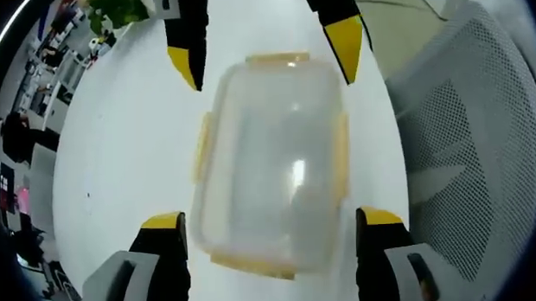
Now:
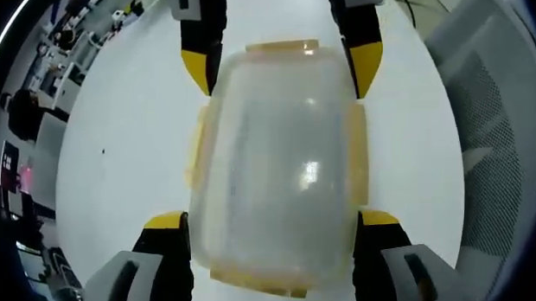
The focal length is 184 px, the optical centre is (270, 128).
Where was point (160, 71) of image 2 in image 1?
[123, 125]
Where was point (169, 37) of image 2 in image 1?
[130, 84]
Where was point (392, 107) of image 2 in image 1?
[322, 182]
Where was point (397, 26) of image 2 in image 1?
hidden
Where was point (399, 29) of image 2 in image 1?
hidden
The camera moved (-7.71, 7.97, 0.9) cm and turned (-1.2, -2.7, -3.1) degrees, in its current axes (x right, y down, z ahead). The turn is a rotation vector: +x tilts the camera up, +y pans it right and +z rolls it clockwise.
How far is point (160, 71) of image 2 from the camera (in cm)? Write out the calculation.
Match in image 1: (123, 125)
Lens distortion: too large to triangulate
Estimated depth ≈ 29.2 cm
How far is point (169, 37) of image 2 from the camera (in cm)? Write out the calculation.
Match in image 1: (130, 84)
Lens distortion: too large to triangulate
Estimated depth ≈ 33.3 cm
